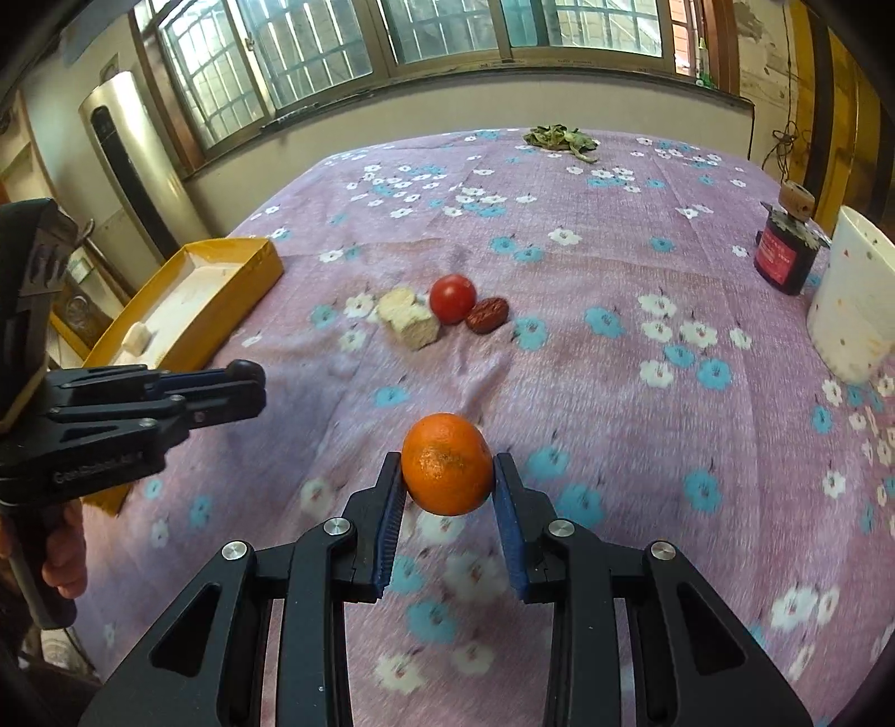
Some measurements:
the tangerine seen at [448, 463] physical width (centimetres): 3
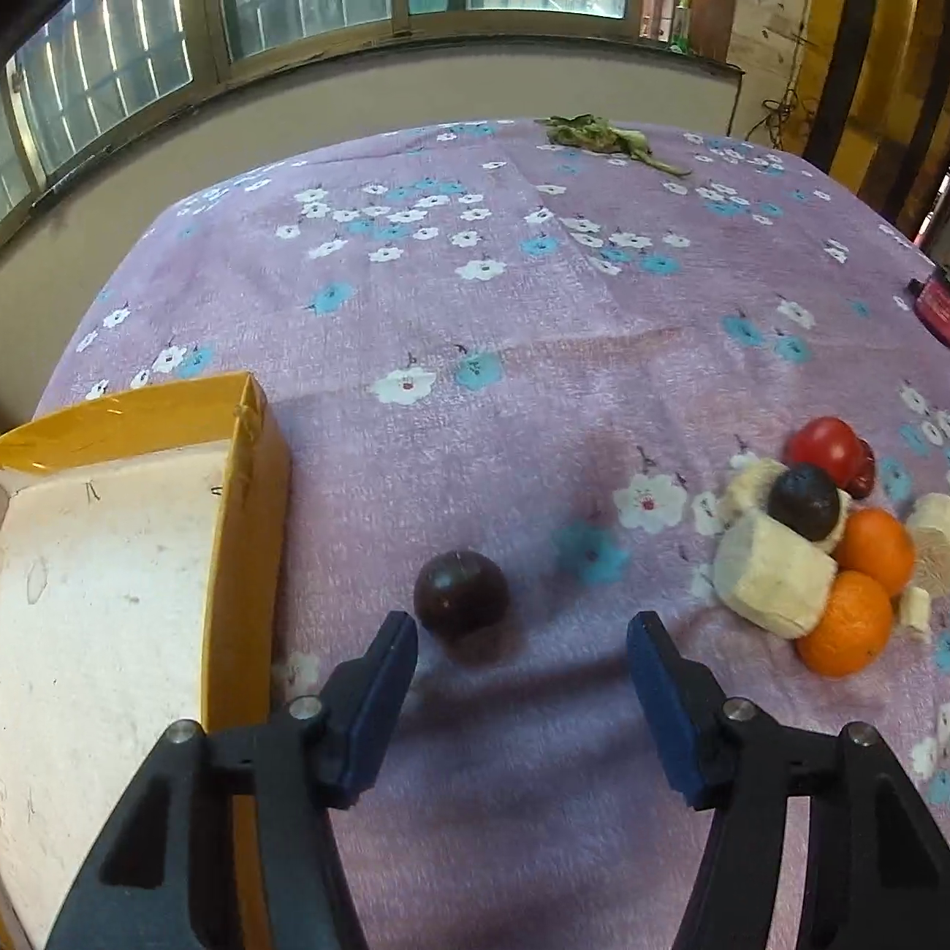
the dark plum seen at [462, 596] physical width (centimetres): 3
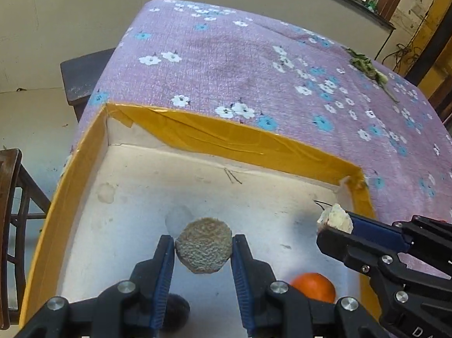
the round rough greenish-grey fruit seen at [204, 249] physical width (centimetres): 3
